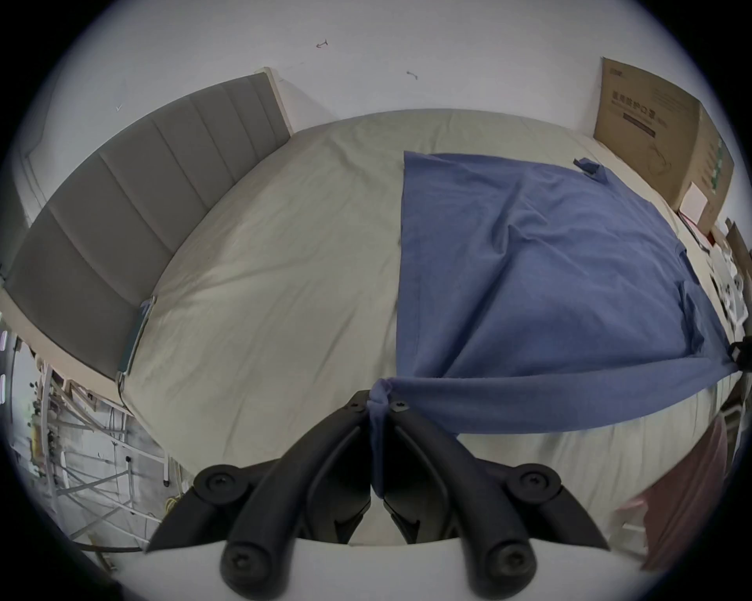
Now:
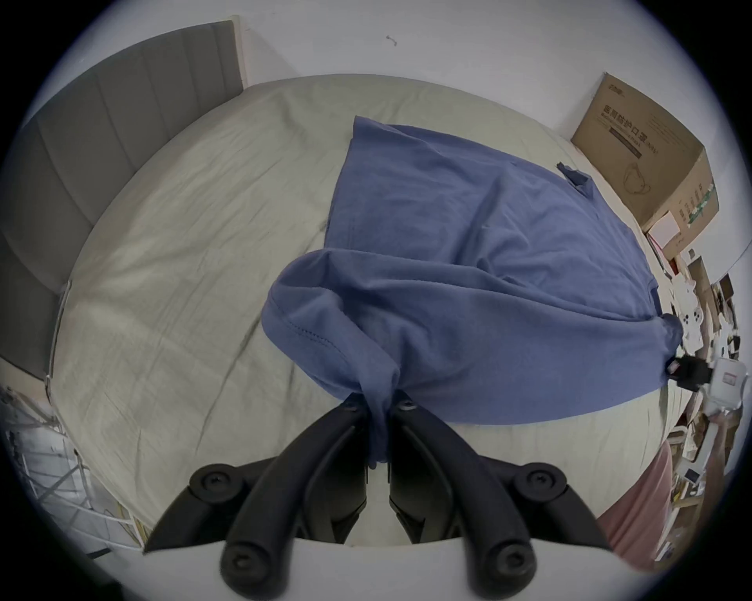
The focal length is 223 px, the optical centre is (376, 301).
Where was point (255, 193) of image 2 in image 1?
[339, 222]
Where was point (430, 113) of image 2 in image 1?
[463, 140]
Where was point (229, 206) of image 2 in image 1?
[319, 232]
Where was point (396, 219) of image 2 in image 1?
[452, 232]
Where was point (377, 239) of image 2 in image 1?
[440, 247]
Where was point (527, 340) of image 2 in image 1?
[563, 308]
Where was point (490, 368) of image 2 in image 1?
[535, 330]
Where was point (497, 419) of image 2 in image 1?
[547, 371]
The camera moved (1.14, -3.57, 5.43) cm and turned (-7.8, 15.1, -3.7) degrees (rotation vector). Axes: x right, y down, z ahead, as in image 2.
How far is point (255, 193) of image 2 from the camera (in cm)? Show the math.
Match in image 1: (339, 222)
Lens distortion: too large to triangulate
Depth ≈ 18.4 cm
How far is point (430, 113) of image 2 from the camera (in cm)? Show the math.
Match in image 1: (463, 140)
Lens distortion: too large to triangulate
Depth ≈ 32.9 cm
